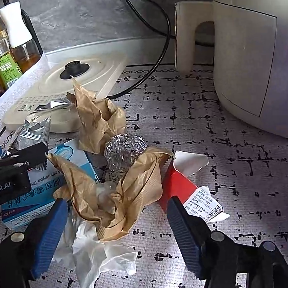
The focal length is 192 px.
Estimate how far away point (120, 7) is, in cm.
30.1
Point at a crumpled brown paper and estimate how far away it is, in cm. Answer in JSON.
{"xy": [126, 197], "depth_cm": 12.8}
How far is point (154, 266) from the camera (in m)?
0.123
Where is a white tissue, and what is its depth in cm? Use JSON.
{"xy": [98, 250], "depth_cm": 12.7}
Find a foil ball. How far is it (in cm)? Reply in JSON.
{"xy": [124, 148], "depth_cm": 16.4}
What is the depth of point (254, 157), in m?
0.165
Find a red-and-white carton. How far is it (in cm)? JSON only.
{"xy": [182, 185], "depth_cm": 12.9}
